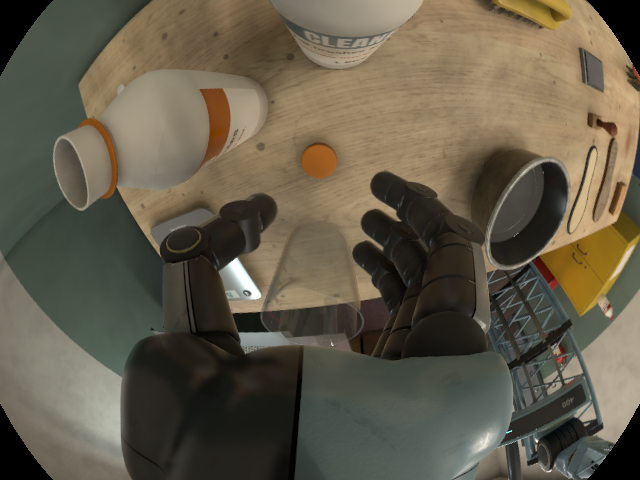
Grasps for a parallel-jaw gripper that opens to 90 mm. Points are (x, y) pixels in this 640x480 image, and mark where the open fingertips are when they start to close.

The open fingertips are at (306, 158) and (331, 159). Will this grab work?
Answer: No

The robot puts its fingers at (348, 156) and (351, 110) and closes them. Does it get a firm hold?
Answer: No

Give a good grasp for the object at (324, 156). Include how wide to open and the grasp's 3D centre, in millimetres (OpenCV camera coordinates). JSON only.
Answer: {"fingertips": [[294, 155], [343, 162]], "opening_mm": 64, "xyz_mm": [-1, -102, 260]}

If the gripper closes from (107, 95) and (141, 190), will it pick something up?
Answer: Yes

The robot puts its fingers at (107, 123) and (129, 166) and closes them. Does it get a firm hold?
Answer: No

